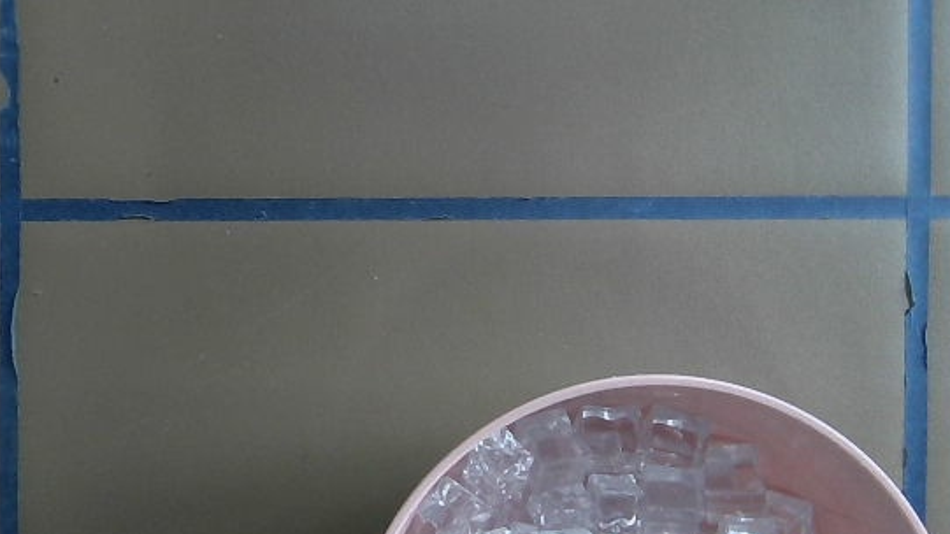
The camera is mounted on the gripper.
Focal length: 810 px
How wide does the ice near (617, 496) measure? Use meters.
~0.019 m

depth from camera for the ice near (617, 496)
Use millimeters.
~311 mm

